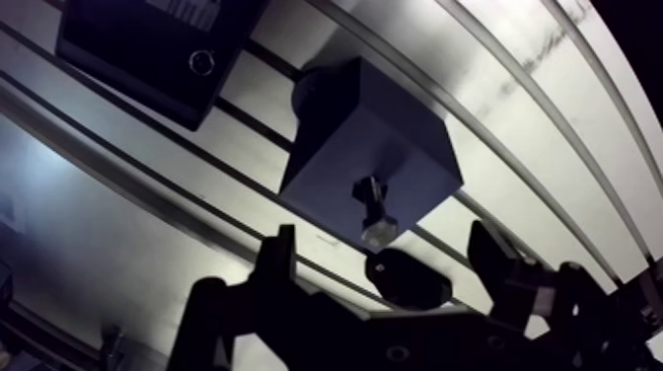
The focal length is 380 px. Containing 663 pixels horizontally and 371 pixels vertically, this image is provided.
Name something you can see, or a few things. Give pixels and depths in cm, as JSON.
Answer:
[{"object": "bolt", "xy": [373, 209], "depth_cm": 18.7}]

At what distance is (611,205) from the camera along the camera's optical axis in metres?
0.27

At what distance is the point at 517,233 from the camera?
30.5 cm

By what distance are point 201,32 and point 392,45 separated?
12.0 cm

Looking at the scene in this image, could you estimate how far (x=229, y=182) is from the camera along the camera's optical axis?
1.000 ft

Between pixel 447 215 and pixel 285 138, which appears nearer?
pixel 285 138

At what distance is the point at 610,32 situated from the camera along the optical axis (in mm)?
183

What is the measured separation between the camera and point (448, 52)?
0.711 ft

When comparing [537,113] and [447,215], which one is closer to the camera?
[537,113]

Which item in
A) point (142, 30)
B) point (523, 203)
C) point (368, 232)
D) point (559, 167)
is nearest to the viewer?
point (368, 232)

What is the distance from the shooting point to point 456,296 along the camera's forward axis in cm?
37.0

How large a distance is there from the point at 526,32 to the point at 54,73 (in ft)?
1.17

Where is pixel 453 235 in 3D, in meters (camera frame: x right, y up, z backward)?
(0.118, -0.040, -0.314)

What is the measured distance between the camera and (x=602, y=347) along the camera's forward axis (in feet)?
0.27

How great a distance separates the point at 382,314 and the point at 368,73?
284mm

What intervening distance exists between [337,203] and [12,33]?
0.31 m

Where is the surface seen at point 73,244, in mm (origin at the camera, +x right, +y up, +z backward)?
(-289, -65, -378)

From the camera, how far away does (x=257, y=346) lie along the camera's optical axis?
47.0 cm
